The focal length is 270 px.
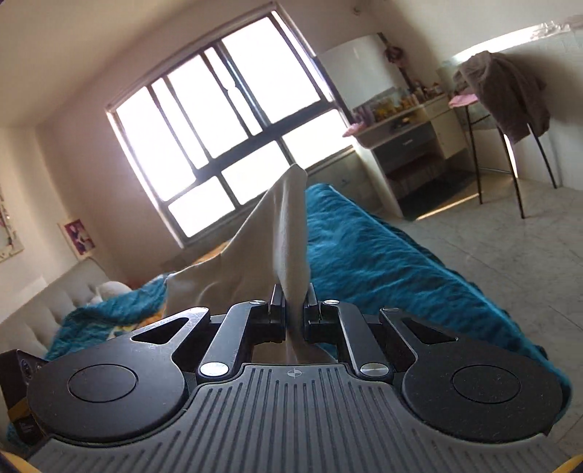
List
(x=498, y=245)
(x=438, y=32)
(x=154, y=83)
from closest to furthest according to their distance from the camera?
(x=498, y=245) → (x=438, y=32) → (x=154, y=83)

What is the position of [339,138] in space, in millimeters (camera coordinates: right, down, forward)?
(388, -840, 2405)

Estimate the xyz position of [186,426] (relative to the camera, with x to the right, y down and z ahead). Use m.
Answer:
(-0.021, 0.038, 0.038)

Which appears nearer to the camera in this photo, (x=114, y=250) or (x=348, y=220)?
(x=348, y=220)

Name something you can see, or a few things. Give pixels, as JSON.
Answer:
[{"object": "barred window", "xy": [218, 127]}]

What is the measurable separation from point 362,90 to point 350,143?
52.1cm

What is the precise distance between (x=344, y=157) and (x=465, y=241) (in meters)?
1.29

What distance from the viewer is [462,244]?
1.38 m

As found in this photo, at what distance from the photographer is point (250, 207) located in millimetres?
2436

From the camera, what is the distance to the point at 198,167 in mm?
2397

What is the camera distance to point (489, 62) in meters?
0.94

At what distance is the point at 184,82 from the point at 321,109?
1.35 metres

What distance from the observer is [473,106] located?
1495 mm

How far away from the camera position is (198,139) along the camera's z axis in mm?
2323

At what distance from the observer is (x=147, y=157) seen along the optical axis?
2.32 metres

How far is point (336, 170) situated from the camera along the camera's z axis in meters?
2.33

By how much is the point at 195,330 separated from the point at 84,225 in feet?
9.87

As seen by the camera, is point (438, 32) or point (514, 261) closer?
point (514, 261)
